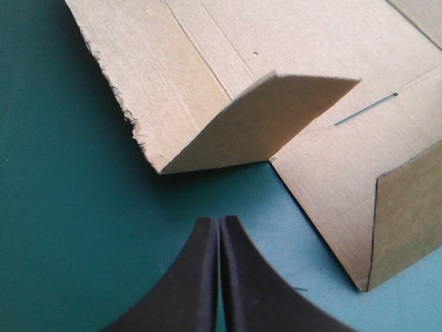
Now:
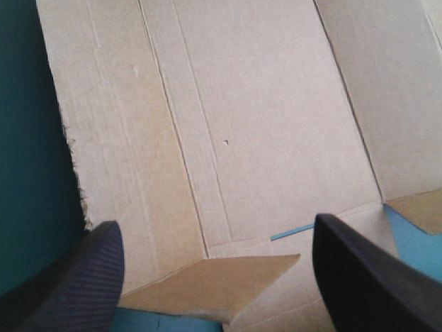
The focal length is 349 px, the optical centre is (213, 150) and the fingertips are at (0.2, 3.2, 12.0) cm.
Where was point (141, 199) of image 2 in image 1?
[178, 98]
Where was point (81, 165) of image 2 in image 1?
[110, 69]
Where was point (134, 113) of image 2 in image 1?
[154, 38]
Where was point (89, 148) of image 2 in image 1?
[115, 58]
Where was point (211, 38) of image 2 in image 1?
out of view
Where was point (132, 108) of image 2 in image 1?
[152, 34]
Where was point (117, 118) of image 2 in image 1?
[138, 39]
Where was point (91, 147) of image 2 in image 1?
[117, 57]
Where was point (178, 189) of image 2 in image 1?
[217, 98]
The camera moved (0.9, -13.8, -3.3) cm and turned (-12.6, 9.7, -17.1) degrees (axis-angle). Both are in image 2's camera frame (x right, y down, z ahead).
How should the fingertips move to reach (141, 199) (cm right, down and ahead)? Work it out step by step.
Match in image 1: (178, 98)
Lens distortion: small
Corrected for the turn = (178, 98) rotated by (12.6, -9.7, 17.1) degrees = (144, -5)
Shift in y = -5 - 199 = -204 px
Pixels from centre = -5 - 150 = -155 px
Depth = (focal length * move down - pixels from centre * move ahead) / shift = (349 * (-13.8) - (-155) * (-3.3)) / (-204) = (-4816.2 - 511.5) / (-204) = -5327.7 / (-204) = 26.1 cm
Right of the camera = (x - centre x) * depth / focal length = (141 - 213) * 26.1 / 349 = -5.4 cm
Down from the camera = (y - centre y) * depth / focal length = (199 - 150) * 26.1 / 349 = 3.7 cm
From the fingertips = (right, down, depth) - fingertips = (-5.4, 3.7, 26.1) - (0.2, 3.2, 12.0) = (-5.6, 0.5, 14.1) cm
Between the fingers? no
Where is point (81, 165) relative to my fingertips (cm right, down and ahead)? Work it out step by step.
Match in image 1: (110, 69)
Lens distortion: small
Corrected for the turn = (110, 69) rotated by (12.6, -9.7, 17.1) degrees = (76, -67)
Shift in y = -67 - 165 = -232 px
Pixels from centre = -67 - 150 = -217 px
Depth = (focal length * move down - pixels from centre * move ahead) / shift = (349 * (-13.8) - (-217) * (-3.3)) / (-232) = (-4816.2 - 716.1) / (-232) = -5532.3 / (-232) = 23.8 cm
Right of the camera = (x - centre x) * depth / focal length = (81 - 213) * 23.8 / 349 = -9.0 cm
Down from the camera = (y - centre y) * depth / focal length = (165 - 150) * 23.8 / 349 = 1.0 cm
From the fingertips = (right, down, depth) - fingertips = (-9.0, 1.0, 23.8) - (0.2, 3.2, 12.0) = (-9.2, -2.2, 11.8) cm
Between the fingers? no
